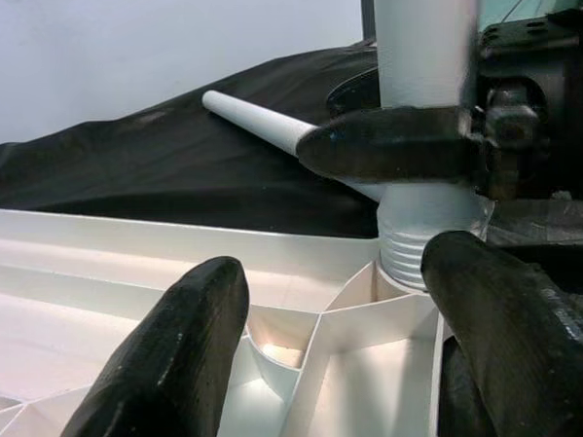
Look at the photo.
sensor-to-surface at (194, 316) distance: 0.070 m.
range the surface at (194, 316) to the surface at (213, 389): 0.014 m.
lens-to-surface at (151, 317) distance: 0.068 m.
estimated depth of the surface at (213, 389): 0.071 m.
the surface at (93, 309) depth from viewpoint: 0.240 m.
depth reading for the surface at (447, 115): 0.114 m.
deeper object, the surface at (321, 390) vs the surface at (43, 273): The surface at (43, 273).
